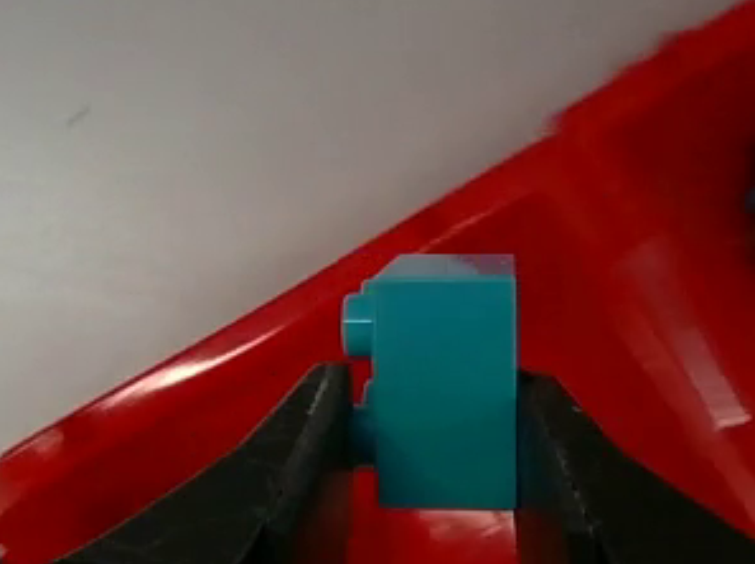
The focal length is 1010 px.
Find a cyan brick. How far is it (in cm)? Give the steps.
Position in the image: (446, 382)
Endpoints: (367, 382), (517, 382)
Size in pixels = 517 - 367 = 150 px
Real size ≈ 1.9 cm
Distance from the camera = focal length × real size / size in pixels = 1010 × 1.9 / 150 = 12.8 cm
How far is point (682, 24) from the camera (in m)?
0.316
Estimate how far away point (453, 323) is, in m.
0.126
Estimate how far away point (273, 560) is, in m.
0.080
